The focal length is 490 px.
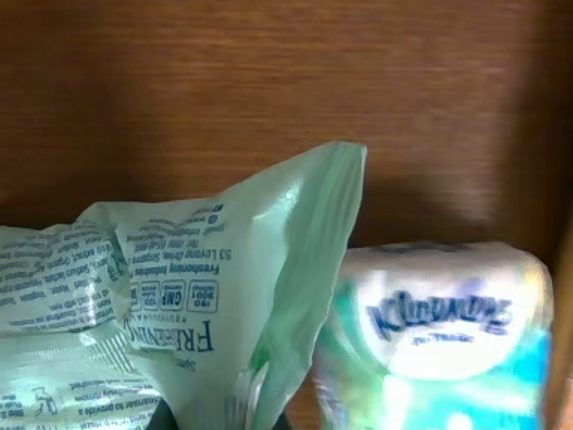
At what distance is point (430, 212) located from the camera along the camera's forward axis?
0.138 metres

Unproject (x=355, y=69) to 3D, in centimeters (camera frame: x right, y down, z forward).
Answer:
(1.7, -3.7, 13.0)

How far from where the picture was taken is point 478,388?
11.9cm

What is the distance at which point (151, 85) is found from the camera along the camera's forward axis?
0.125 metres

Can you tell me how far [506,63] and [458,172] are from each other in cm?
3.0

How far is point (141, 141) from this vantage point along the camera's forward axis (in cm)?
12.7

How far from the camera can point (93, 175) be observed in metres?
0.127

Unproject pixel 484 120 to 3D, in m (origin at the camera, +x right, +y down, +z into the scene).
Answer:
(0.051, -0.025, 0.135)

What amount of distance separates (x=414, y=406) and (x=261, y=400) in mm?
55

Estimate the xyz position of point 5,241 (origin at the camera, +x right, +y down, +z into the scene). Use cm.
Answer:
(-7.2, 0.7, 11.6)

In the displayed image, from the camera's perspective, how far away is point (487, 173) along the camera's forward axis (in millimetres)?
138

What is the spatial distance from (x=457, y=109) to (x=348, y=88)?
2.9 centimetres

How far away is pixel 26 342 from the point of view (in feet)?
0.361

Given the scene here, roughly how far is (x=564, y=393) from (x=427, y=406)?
3.6 cm

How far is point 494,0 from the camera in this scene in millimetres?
130

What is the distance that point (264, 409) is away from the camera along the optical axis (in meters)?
0.077

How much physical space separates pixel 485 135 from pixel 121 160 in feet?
0.319

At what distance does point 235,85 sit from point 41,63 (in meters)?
0.051
